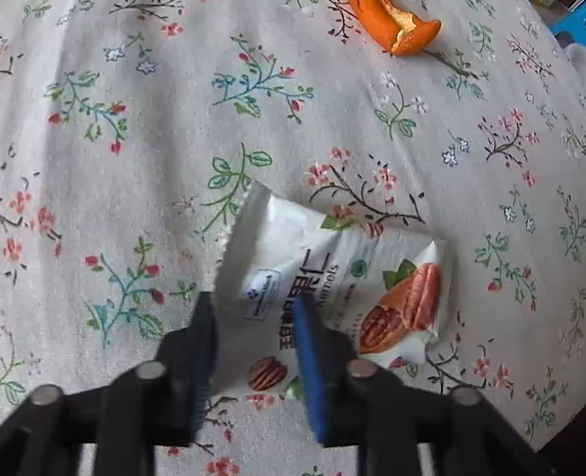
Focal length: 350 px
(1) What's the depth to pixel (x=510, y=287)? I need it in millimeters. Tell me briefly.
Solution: That's 155 mm.
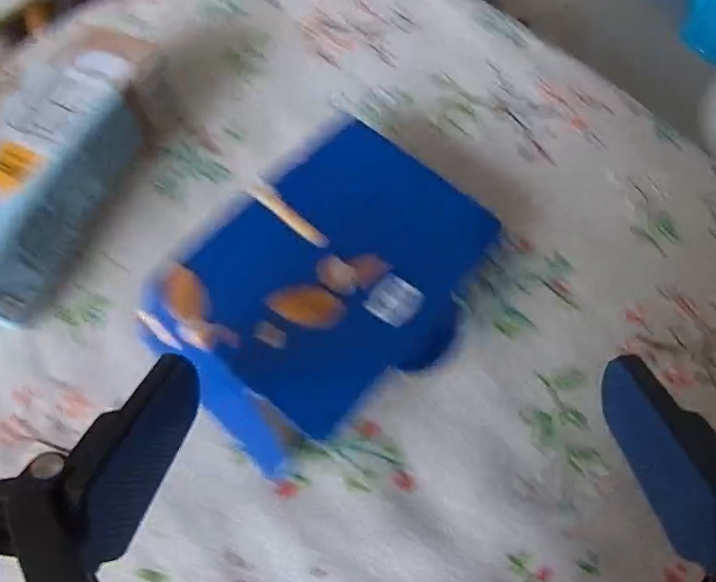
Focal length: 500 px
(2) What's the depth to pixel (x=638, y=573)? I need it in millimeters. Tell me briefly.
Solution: That's 123 mm.
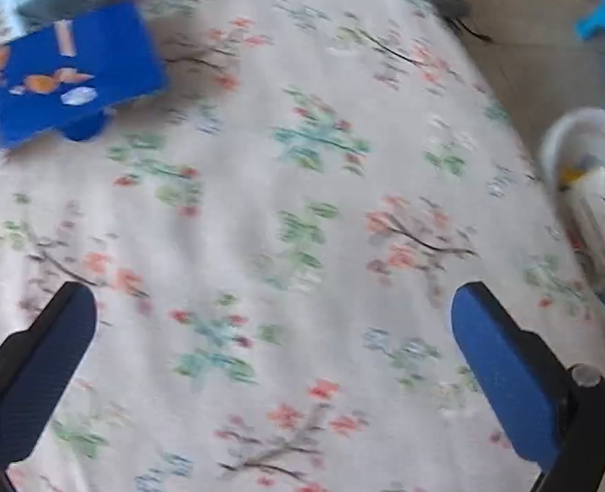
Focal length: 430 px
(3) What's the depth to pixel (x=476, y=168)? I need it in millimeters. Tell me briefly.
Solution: That's 218 mm.
